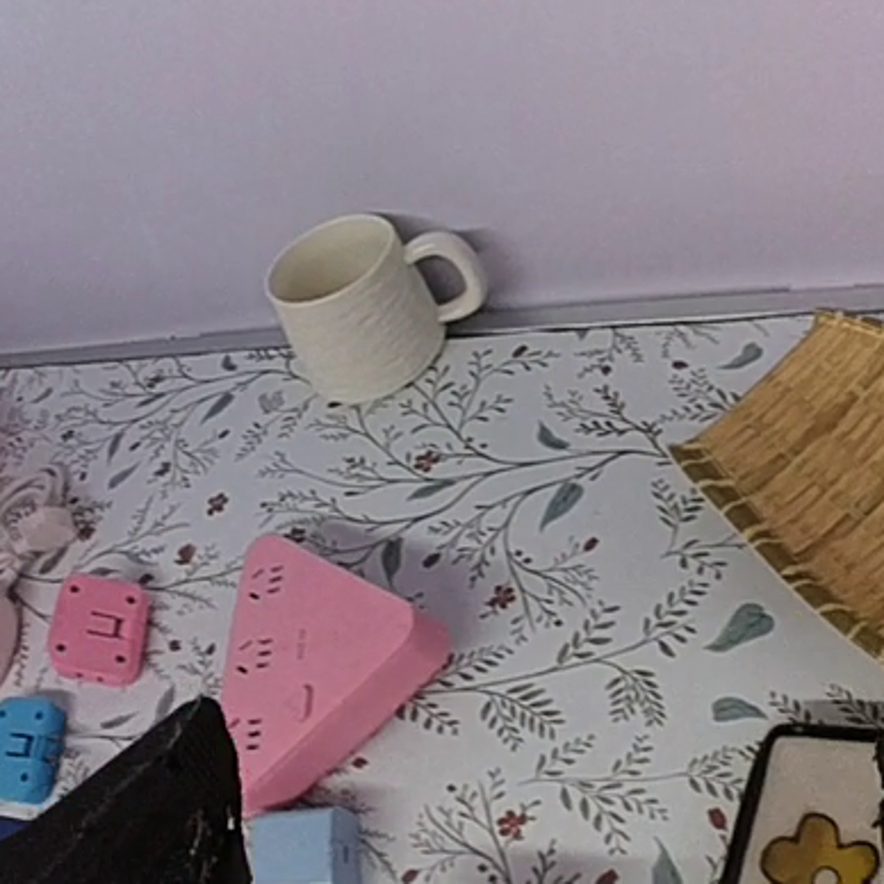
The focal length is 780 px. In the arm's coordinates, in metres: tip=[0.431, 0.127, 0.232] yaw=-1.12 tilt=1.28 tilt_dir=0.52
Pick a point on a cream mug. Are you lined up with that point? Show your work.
Cream mug: at (361, 320)
Going straight down, the gripper lands: below the picture
Error right in the picture ~ -0.152 m
Error up in the picture ~ 0.313 m
Picture right, in the arm's axes = (cos(yaw), sin(yaw)) = (cos(-1.12), sin(-1.12)) = (0.436, -0.900)
Picture up, in the arm's axes = (-sin(yaw), cos(yaw)) = (0.900, 0.436)
Move = error right * picture right + error up * picture up = -0.152 * (0.436, -0.900) + 0.313 * (0.900, 0.436) = (0.215, 0.273) m
Target = tip + move = (0.431, 0.127) + (0.215, 0.273) = (0.646, 0.400) m
Distance to move = sqrt(0.215**2 + 0.273**2) = 0.347 m
Lined up (within 0.02 m)? 0.347 >= 0.02, so no
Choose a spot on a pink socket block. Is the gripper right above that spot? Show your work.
Pink socket block: at (99, 623)
Going straight down, the gripper lands: below the picture
Error right in the picture ~ -0.318 m
Error up in the picture ~ 0.145 m
Picture right, in the arm's axes = (cos(yaw), sin(yaw)) = (cos(-1.12), sin(-1.12)) = (0.436, -0.900)
Picture up, in the arm's axes = (-sin(yaw), cos(yaw)) = (0.900, 0.436)
Move = error right * picture right + error up * picture up = -0.318 * (0.436, -0.900) + 0.145 * (0.900, 0.436) = (-0.008, 0.349) m
Target = tip + move = (0.431, 0.127) + (-0.008, 0.349) = (0.423, 0.476) m
Distance to move = sqrt((-0.008)**2 + 0.349**2) = 0.349 m
Lined up (within 0.02 m)? 0.349 >= 0.02, so no
